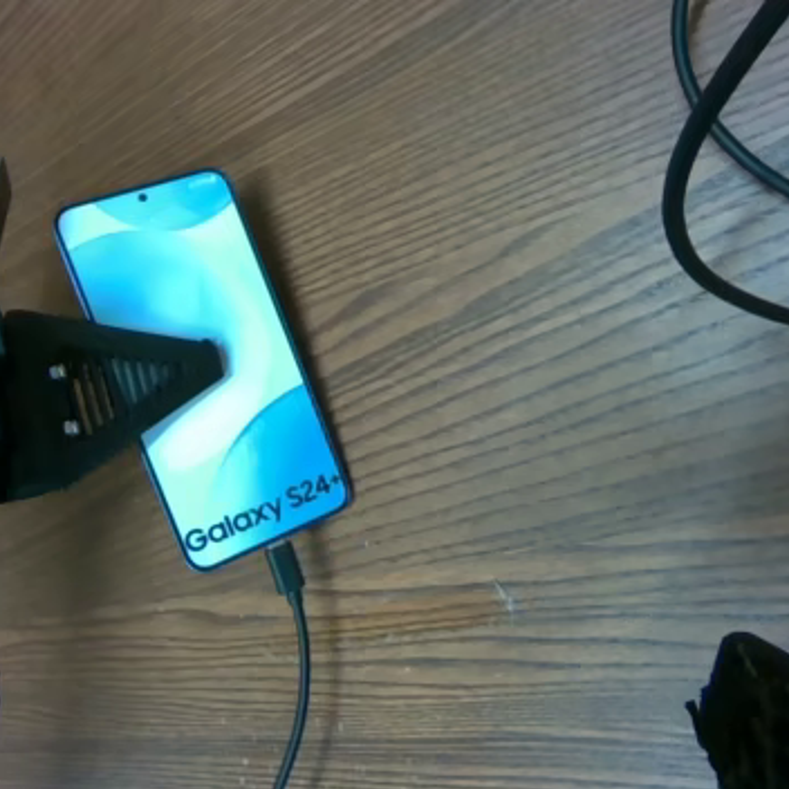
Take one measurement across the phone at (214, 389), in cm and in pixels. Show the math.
Real size ≈ 15.7 cm
Edges: (133, 188), (275, 539)
Size in pixels = sqrt((275 - 133)^2 + (539 - 188)^2) = 379 px
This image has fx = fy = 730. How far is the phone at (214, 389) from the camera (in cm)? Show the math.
Depth = focal length * real size / size in pixels = 730 * 15.7 / 379 = 30.2 cm
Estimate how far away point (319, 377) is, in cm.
32.9
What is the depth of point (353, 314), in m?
0.318
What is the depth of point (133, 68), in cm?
37.7
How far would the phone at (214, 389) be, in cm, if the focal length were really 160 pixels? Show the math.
Depth = focal length * real size / size in pixels = 160 * 15.7 / 379 = 6.6 cm
